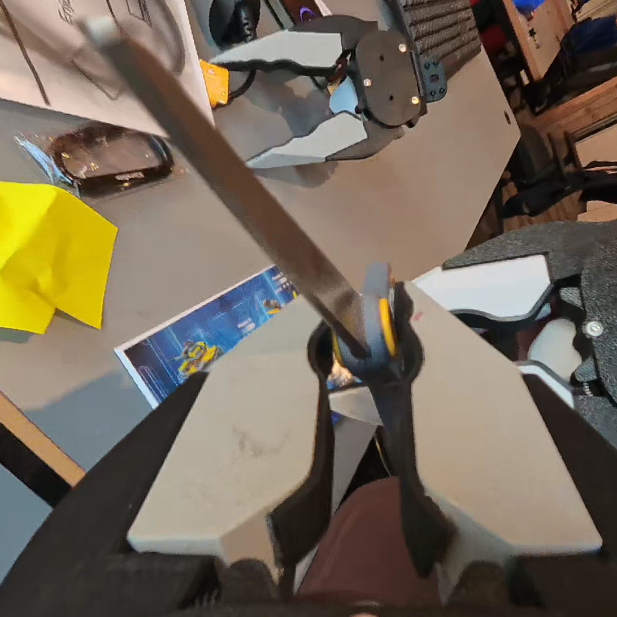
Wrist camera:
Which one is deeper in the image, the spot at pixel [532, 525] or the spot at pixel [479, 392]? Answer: The spot at pixel [479, 392].
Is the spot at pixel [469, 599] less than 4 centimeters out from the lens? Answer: No.
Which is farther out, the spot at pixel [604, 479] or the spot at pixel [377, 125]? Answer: The spot at pixel [377, 125].
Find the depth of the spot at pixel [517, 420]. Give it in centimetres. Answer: 7.7 centimeters.
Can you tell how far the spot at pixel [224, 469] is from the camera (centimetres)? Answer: 7.6 centimeters.
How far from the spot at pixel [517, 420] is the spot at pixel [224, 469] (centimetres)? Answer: 5.2 centimeters.
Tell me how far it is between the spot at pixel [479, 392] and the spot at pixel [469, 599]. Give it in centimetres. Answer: 4.0 centimeters.
